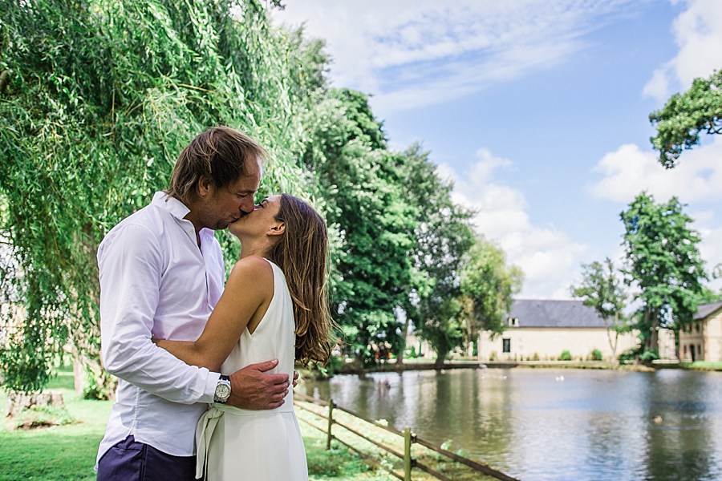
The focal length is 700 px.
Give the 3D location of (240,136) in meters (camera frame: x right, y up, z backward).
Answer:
(-0.38, 0.33, -2.20)

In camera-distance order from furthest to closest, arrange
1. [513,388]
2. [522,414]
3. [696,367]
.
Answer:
1. [696,367]
2. [513,388]
3. [522,414]

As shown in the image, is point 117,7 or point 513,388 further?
point 513,388

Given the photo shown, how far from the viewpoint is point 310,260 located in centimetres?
229

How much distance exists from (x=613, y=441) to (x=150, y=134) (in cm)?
1432

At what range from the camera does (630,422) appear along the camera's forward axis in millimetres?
20266

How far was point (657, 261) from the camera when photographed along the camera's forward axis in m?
54.0

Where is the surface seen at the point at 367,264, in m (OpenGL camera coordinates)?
(0.21, -0.84, -24.06)

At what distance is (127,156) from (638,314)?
185 ft

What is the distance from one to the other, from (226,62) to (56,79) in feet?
8.10

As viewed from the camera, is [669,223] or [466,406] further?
[669,223]

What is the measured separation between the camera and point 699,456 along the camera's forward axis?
1475 cm

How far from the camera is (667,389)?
3253 cm

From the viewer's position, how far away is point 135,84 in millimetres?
6809

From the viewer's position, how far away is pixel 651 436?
17.6 m

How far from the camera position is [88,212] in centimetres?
629

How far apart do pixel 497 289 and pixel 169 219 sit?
4670 cm

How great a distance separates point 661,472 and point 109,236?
13354 millimetres

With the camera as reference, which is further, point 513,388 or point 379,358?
point 513,388

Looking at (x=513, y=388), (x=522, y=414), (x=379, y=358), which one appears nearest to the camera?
(x=522, y=414)

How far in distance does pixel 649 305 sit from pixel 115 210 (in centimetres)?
5404

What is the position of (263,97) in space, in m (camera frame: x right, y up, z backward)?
(-1.19, 1.75, -8.55)

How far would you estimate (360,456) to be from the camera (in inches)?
408
